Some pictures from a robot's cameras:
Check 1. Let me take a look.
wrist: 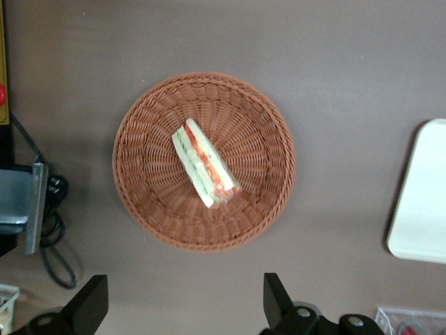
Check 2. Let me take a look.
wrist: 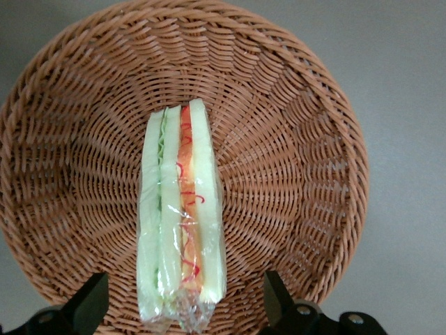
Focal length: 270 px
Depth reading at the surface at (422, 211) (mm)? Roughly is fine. Somewhere near 270 mm.
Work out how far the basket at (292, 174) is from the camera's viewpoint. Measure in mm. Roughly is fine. Around 245 mm.
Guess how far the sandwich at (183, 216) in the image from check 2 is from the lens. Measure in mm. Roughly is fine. That's 161 mm.
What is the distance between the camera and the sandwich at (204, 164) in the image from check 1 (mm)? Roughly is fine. Approximately 385 mm.
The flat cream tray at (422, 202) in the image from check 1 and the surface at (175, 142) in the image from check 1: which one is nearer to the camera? The surface at (175, 142) in the image from check 1 is closest.
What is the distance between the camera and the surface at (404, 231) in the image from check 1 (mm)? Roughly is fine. I'd estimate 517 mm.
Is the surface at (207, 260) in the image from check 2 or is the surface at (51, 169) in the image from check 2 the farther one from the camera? The surface at (51, 169) in the image from check 2 is more distant.
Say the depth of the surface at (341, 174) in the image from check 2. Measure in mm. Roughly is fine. The depth is 210 mm.
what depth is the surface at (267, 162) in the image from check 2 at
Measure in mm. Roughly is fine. 241 mm, roughly.
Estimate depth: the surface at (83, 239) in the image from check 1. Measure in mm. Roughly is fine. Somewhere near 519 mm.
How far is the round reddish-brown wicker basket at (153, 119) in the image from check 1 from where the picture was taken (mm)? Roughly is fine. 451 mm or so.
